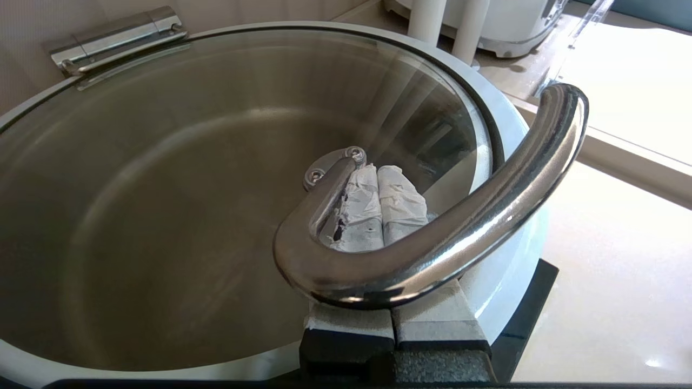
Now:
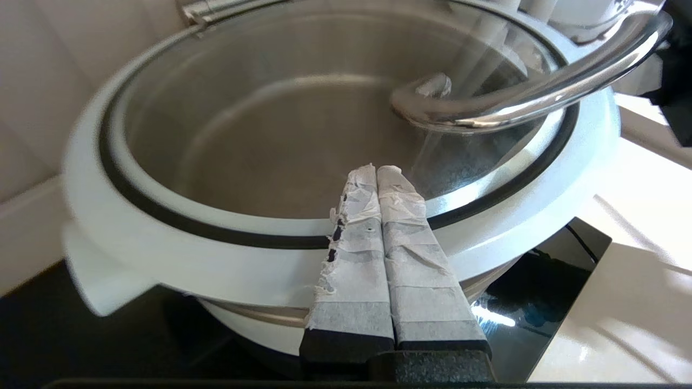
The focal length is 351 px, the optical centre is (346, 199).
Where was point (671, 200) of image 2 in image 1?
[630, 219]
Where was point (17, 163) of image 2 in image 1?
out of view
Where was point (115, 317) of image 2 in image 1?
out of view
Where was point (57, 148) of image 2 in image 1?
out of view
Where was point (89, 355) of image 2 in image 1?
out of view
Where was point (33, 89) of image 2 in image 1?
out of view
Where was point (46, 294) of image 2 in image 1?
out of view
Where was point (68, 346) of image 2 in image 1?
out of view
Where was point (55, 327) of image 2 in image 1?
out of view
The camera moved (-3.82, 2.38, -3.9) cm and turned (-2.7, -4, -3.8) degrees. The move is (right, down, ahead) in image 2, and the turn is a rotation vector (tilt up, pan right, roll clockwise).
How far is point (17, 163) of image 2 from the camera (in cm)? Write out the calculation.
In image 1: out of view, so can't triangulate
Estimated depth: about 30.8 cm
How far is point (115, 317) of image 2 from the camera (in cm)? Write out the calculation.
In image 1: out of view, so can't triangulate
Estimated depth: about 28.7 cm
